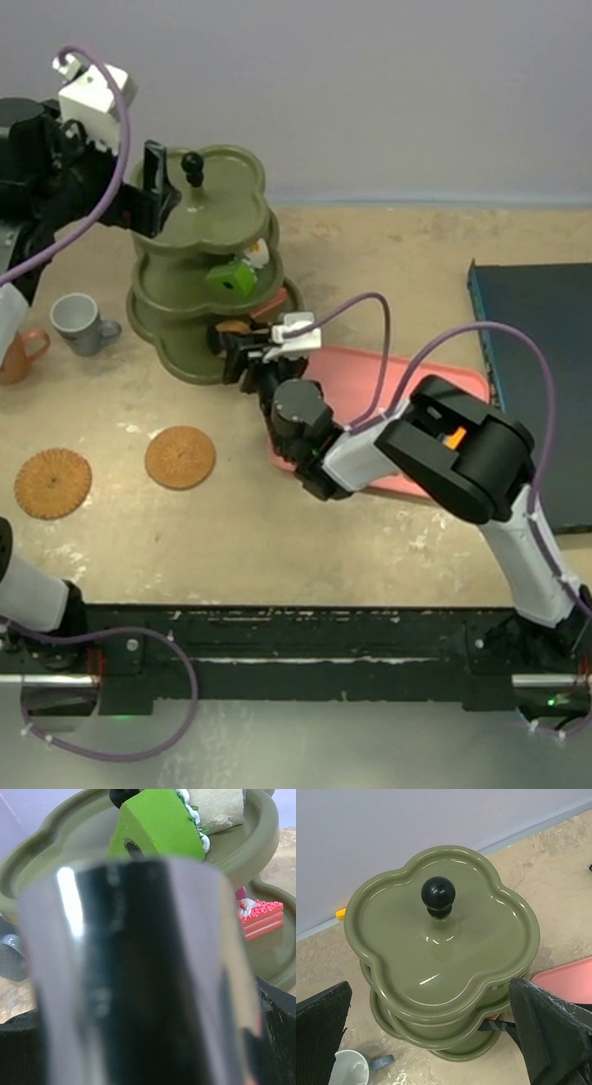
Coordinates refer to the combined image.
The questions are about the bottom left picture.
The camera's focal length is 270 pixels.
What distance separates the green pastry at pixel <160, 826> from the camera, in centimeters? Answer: ~13.5 cm.
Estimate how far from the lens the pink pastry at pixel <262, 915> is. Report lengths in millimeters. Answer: ~244 mm.
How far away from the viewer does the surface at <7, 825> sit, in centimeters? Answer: ~61.6 cm.
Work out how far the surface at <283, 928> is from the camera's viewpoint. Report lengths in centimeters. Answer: ~25.3 cm.
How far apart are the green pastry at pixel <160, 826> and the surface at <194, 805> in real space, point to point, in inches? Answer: ~1.3 in.
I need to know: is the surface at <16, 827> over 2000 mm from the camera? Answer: No.
